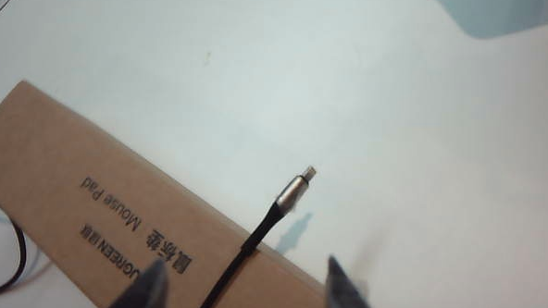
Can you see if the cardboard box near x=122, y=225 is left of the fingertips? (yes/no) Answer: yes
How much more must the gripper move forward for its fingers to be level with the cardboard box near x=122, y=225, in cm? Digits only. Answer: 10.0
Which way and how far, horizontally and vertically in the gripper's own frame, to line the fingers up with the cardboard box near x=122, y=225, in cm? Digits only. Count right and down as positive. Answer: -7.9, 8.5
